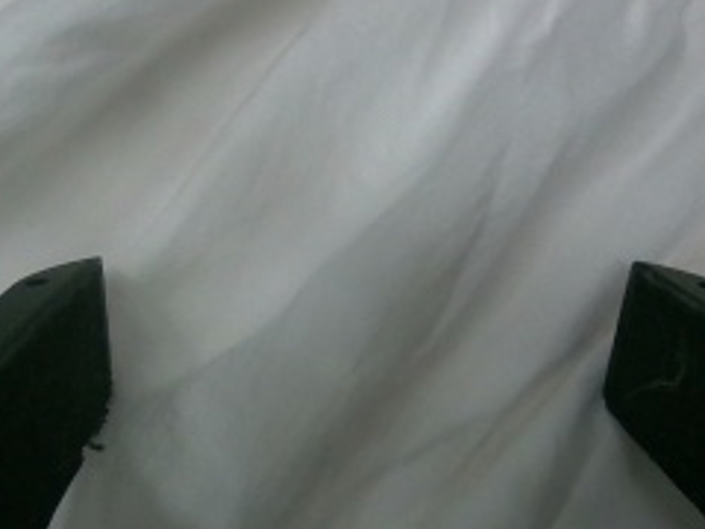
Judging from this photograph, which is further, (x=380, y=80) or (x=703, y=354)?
(x=380, y=80)

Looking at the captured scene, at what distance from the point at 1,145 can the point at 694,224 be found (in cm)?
14.0

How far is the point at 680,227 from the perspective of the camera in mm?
123

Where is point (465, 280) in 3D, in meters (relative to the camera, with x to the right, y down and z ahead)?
(0.020, 0.003, 0.118)

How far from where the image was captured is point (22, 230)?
0.130 metres

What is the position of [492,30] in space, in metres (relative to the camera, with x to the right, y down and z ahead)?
(0.032, -0.055, 0.154)

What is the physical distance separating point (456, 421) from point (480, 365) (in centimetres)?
1.3

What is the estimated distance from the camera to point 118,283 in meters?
0.110

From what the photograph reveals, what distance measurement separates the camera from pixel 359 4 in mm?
151

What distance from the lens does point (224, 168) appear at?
0.120 meters

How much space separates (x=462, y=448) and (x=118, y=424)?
5.4 cm

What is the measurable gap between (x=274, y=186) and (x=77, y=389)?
53mm

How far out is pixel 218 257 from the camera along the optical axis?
0.114 m

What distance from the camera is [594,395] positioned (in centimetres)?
10.6

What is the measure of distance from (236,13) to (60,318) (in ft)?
0.322

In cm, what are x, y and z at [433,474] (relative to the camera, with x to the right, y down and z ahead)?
(1.2, 3.2, 9.9)

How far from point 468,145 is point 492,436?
6.4 centimetres

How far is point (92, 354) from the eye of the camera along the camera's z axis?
0.092 meters

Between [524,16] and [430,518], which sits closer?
[430,518]

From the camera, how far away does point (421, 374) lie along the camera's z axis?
0.108m
